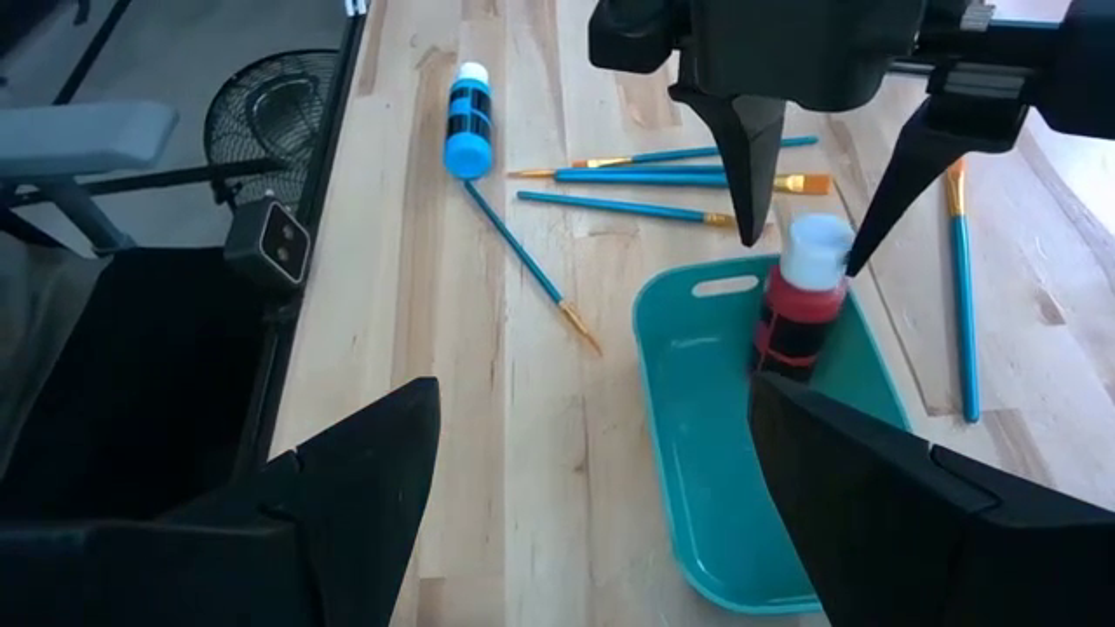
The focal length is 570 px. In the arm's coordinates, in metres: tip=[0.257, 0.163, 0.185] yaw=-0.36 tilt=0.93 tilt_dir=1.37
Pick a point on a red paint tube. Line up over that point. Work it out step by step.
Red paint tube: at (797, 323)
Going straight down, the gripper lands at: (661, 556)
Gap right in the picture ~ 0.069 m
Gap up in the picture ~ 0.083 m
Picture right, in the arm's axes = (cos(yaw), sin(yaw)) = (cos(-0.36), sin(-0.36)) = (0.936, -0.352)
Picture up, in the arm's axes = (-sin(yaw), cos(yaw)) = (0.352, 0.936)
Move = gap right * picture right + gap up * picture up = 0.069 * (0.936, -0.352) + 0.083 * (0.352, 0.936) = (0.094, 0.053) m
Goal = tip + move = (0.257, 0.163) + (0.094, 0.053) = (0.351, 0.216) m
Distance to move = sqrt(0.094**2 + 0.053**2) = 0.108 m
Lined up to begin with (within 0.02 m)? 0.108 >= 0.02, so no
